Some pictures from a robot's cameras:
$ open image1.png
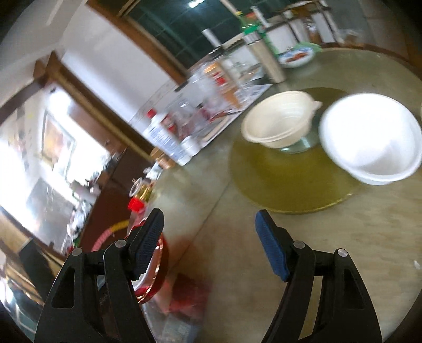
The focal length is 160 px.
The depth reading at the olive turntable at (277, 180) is 25.4 centimetres.
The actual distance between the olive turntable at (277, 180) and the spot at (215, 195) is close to 15.0 centimetres.
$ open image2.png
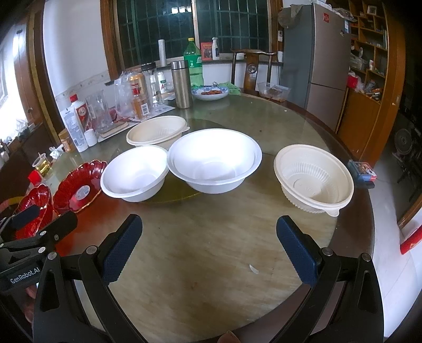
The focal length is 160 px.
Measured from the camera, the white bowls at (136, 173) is 29.9 centimetres away.
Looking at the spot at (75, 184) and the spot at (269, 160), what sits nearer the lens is the spot at (75, 184).
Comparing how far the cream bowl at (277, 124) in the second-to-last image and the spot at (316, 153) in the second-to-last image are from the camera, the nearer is the spot at (316, 153) in the second-to-last image.
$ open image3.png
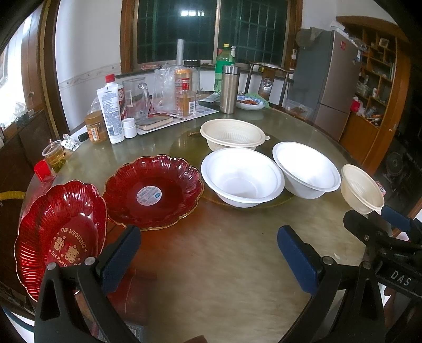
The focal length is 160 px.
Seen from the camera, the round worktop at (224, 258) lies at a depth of 21.8 centimetres.
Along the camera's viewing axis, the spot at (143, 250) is 21.6 centimetres out.
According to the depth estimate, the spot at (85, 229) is 19.4 centimetres from the camera.
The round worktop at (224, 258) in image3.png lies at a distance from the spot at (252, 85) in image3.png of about 168.4 centimetres.
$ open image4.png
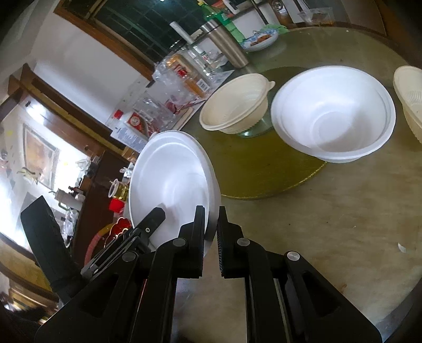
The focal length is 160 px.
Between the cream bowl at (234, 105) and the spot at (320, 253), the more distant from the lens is the cream bowl at (234, 105).
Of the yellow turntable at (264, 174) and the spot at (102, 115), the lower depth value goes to the yellow turntable at (264, 174).
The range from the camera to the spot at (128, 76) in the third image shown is 120.9 centimetres.
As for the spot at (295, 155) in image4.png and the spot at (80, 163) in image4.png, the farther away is the spot at (80, 163) in image4.png.
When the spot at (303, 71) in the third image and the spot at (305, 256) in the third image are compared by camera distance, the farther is the spot at (303, 71) in the third image.
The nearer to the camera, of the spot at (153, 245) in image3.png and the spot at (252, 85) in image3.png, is the spot at (153, 245) in image3.png.
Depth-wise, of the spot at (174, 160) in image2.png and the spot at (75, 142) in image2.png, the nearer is the spot at (174, 160) in image2.png.
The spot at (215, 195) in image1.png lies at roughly 35.9 centimetres from the camera.
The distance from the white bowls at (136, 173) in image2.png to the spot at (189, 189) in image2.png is 11.1 centimetres.
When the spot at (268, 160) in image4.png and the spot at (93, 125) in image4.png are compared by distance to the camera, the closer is the spot at (268, 160) in image4.png.
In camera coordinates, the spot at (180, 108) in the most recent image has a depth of 53.3 centimetres.
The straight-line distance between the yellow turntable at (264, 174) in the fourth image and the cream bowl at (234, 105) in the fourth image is 18.0 centimetres.
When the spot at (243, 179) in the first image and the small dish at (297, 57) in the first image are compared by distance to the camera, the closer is the spot at (243, 179) in the first image.
